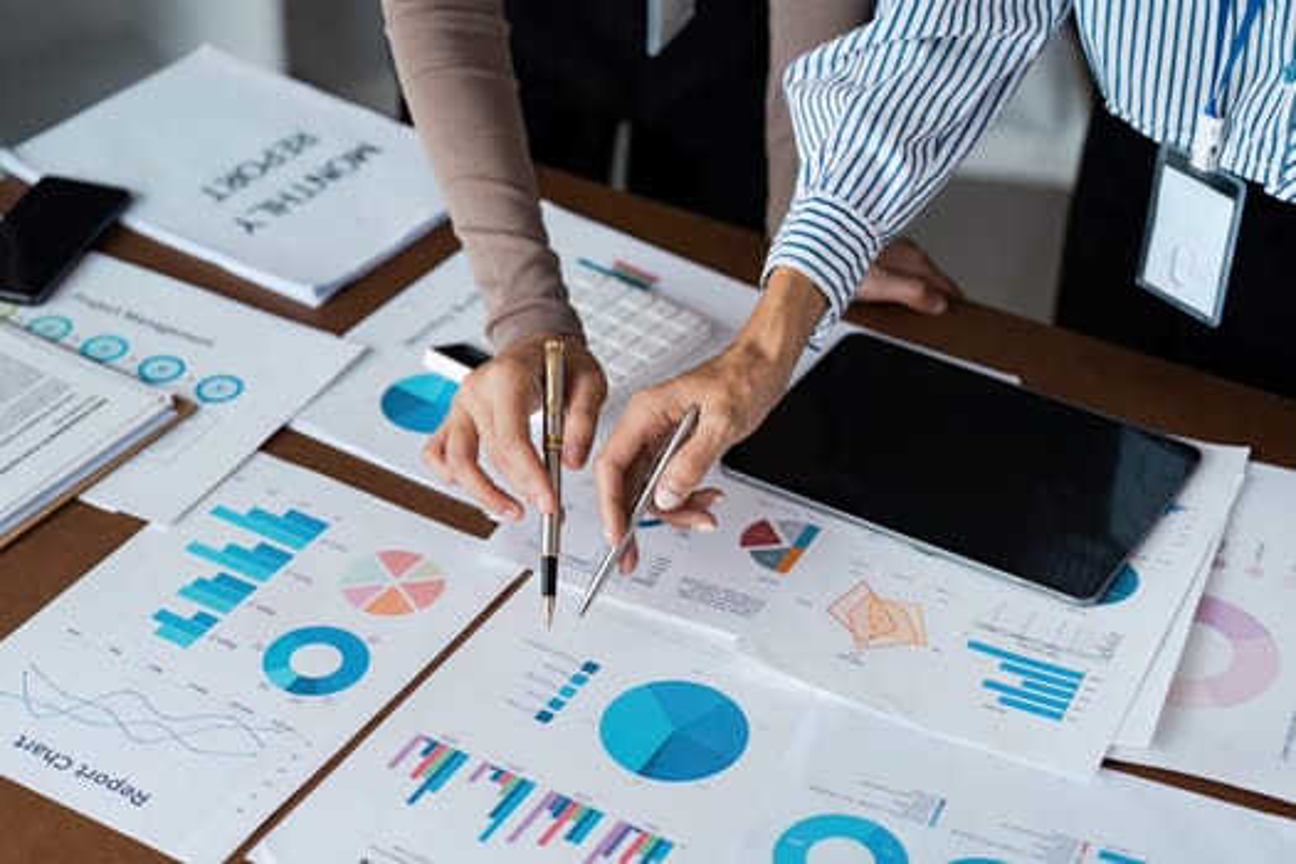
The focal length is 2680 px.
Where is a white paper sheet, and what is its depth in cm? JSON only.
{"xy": [991, 630], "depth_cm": 135.1}
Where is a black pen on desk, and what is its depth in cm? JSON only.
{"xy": [551, 472], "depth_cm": 136.9}
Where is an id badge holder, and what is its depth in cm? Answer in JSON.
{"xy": [1191, 235], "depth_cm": 148.9}
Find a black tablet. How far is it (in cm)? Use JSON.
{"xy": [968, 462], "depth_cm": 143.7}
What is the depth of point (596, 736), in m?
1.284
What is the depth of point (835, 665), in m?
1.324
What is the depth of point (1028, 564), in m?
1.379
